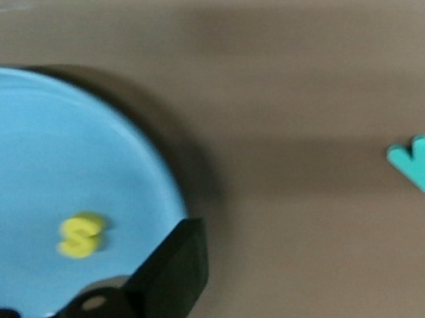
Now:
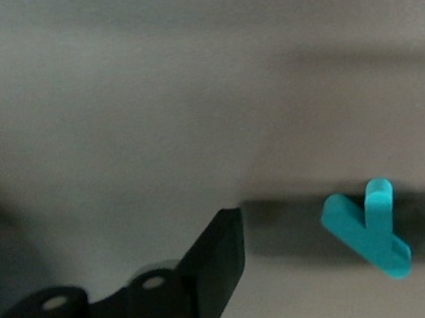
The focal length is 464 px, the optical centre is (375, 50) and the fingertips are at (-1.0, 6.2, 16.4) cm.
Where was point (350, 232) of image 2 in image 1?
[403, 164]
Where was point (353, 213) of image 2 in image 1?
[405, 154]
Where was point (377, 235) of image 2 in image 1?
[420, 167]
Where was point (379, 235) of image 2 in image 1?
[421, 167]
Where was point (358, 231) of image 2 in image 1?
[408, 163]
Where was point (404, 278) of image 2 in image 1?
out of view
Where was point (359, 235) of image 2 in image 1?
[408, 165]
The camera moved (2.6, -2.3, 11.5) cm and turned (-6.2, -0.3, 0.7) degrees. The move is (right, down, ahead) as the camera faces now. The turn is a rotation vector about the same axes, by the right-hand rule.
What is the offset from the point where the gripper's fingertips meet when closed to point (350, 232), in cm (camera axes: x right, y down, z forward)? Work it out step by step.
In image 1: (403, 164)
Lens distortion: small
With the camera's turn undone = (403, 164) rotated by (6.2, 0.3, -0.7) degrees = (406, 112)
Parallax in y = 112 - 232 = -120 px
Pixels from centre = 112 - 50 = 62 px
Depth = (focal length * move down - pixels from centre * move ahead) / parallax = (464 * (-2.3) - 62 * 11.5) / (-120) = (-1067.2 - 713) / (-120) = -1780.2 / (-120) = 14.8 cm
Right of the camera = (x - centre x) * depth / focal length = (350 - 375) * 14.8 / 464 = -0.8 cm
Down from the camera = (y - centre y) * depth / focal length = (232 - 50) * 14.8 / 464 = 5.8 cm
Offset = (right, down, depth) - fingertips = (-0.8, 5.8, 14.8) - (-1.0, 6.2, 16.4) = (0.2, -0.4, -1.6) cm
Between the fingers? yes
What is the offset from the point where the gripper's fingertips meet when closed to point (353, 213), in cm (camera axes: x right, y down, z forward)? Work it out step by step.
In image 1: (405, 154)
Lens distortion: small
With the camera's turn undone = (405, 154) rotated by (6.2, 0.3, -0.7) degrees = (408, 102)
Parallax in y = 102 - 213 = -111 px
Pixels from centre = 102 - 50 = 52 px
Depth = (focal length * move down - pixels from centre * move ahead) / parallax = (464 * (-2.3) - 52 * 11.5) / (-111) = (-1067.2 - 598) / (-111) = -1665.2 / (-111) = 15.0 cm
Right of the camera = (x - centre x) * depth / focal length = (353 - 375) * 15.0 / 464 = -0.7 cm
Down from the camera = (y - centre y) * depth / focal length = (213 - 50) * 15.0 / 464 = 5.3 cm
Offset = (right, down, depth) - fingertips = (-0.7, 5.3, 15.0) - (-1.0, 6.2, 16.4) = (0.3, -0.9, -1.4) cm
Between the fingers? maybe
